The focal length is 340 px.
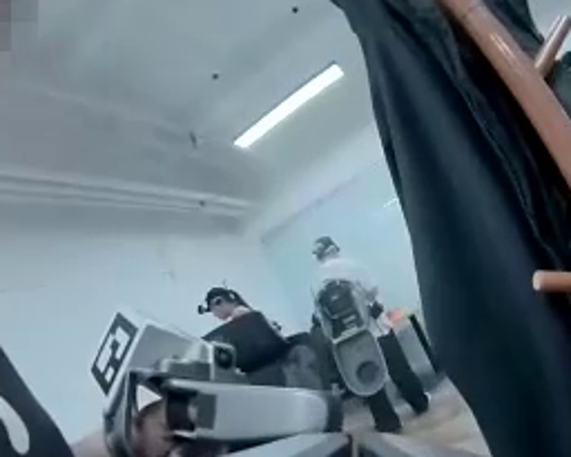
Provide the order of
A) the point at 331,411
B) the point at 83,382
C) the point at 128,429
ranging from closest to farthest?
the point at 331,411, the point at 128,429, the point at 83,382

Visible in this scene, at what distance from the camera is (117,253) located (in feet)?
10.78

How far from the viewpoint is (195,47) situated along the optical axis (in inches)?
126.40

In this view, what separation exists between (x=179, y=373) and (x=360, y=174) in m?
4.04

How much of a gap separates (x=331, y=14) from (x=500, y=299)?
3.79 metres

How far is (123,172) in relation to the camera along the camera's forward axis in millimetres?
3385

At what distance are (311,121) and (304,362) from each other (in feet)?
12.76

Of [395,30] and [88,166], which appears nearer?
[395,30]

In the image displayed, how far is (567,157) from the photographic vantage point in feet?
0.78

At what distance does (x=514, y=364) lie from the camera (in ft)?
0.98

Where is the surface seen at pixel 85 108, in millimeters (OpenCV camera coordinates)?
(-1859, -1124, 3007)

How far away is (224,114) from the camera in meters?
4.15

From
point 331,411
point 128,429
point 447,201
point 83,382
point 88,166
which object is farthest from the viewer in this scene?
point 88,166

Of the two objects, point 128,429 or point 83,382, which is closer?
point 128,429

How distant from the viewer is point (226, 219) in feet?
15.54

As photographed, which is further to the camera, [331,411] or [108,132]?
[108,132]

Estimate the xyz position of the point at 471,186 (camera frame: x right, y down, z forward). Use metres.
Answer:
(0.204, -0.052, 0.339)

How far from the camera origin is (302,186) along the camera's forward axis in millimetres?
4552

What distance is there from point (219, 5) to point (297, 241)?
2825 millimetres

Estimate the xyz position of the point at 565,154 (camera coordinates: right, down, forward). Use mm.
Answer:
(245, -76, 238)

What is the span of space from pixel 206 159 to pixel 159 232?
1.16 meters

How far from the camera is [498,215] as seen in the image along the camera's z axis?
1.033ft

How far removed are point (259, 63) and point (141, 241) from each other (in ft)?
7.42
